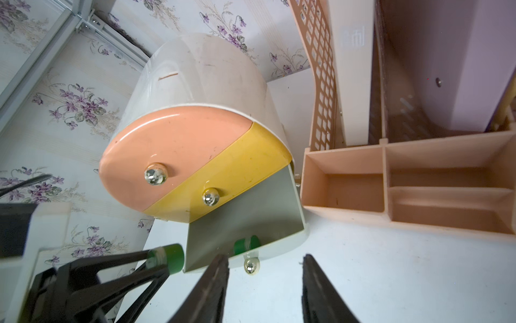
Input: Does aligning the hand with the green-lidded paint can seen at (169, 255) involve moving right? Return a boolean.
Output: false
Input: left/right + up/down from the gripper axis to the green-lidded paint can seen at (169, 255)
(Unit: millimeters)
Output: The alignment correction needed for the green-lidded paint can seen at (169, 255) in the gripper frame is 104 millimeters left and 94 millimeters down.
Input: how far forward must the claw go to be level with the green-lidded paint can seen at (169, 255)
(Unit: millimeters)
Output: Depth-wise, along the approach, the green-lidded paint can seen at (169, 255) lies in front of the fingers by 76 millimeters.
